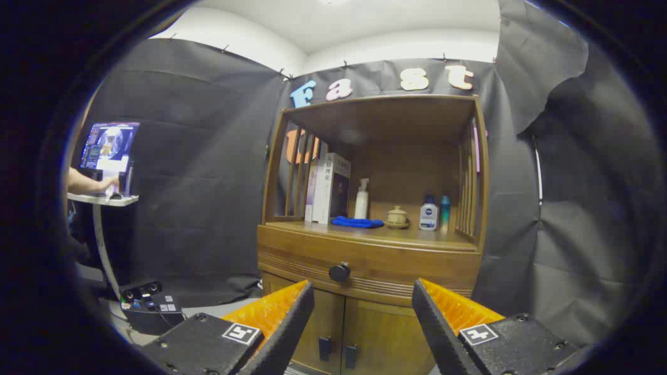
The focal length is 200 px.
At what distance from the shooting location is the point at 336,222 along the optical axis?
0.658m

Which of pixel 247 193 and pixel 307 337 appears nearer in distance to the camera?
pixel 307 337

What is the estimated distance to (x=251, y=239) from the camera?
4.479ft

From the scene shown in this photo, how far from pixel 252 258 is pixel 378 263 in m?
1.279

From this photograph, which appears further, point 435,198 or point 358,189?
point 358,189

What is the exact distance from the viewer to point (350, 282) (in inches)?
15.48

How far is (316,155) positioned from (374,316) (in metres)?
0.649

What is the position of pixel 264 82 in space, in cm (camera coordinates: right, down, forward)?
(-63.7, -104.3, 144.9)

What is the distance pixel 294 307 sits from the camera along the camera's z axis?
0.101m

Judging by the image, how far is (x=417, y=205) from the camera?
686 millimetres

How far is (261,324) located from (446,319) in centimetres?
9.8

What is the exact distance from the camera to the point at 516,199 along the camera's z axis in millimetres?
647

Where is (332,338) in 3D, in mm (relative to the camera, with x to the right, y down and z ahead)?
(-26, 455, 395)

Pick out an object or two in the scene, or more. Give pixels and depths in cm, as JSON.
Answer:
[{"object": "tan lidded pot", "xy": [396, 217], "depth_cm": 64.4}, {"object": "teal bottle", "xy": [444, 210], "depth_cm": 61.9}, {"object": "bright blue cloth", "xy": [357, 222], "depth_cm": 63.6}, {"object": "books", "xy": [328, 188], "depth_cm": 67.9}, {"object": "dark round knob", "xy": [339, 271], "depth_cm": 37.3}]

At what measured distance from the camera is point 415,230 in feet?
2.070

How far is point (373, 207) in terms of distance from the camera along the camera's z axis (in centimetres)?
76.1

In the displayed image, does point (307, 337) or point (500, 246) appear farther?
point (500, 246)

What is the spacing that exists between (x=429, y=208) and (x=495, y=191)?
0.429 m
